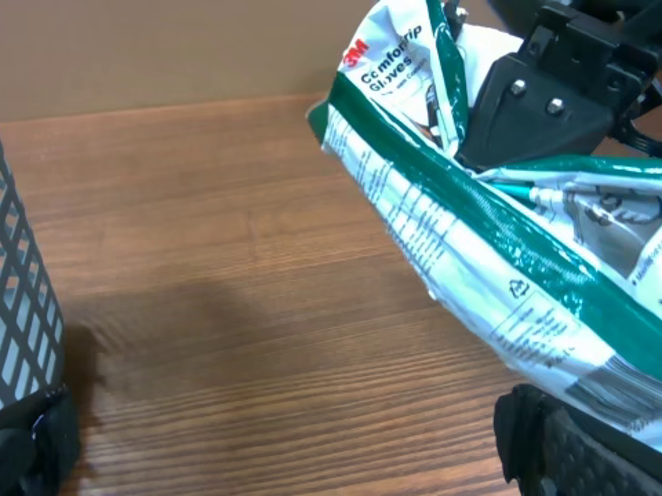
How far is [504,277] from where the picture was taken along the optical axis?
20.4 cm

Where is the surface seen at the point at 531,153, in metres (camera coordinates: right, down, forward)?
(0.092, -0.044, 0.215)

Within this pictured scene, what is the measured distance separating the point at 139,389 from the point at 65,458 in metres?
0.301

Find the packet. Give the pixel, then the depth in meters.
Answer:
(513, 262), 0.201 meters

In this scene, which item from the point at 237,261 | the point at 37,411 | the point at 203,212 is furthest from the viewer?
the point at 203,212

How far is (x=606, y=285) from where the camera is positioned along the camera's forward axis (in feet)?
0.592

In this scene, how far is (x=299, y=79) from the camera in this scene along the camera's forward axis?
73.3cm

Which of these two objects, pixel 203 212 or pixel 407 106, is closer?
pixel 407 106

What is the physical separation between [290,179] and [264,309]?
20.9 centimetres

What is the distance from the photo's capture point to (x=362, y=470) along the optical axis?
33.3 centimetres

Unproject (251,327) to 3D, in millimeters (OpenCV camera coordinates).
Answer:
(-75, 74, 412)

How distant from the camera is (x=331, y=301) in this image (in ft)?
1.449

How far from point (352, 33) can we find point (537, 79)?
21.31 inches

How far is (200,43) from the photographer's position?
2.124 ft

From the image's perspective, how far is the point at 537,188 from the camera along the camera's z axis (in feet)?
0.651

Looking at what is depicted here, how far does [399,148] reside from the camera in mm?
229

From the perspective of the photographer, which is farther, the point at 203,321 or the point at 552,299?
the point at 203,321

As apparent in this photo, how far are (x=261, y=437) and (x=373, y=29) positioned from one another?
0.291 metres
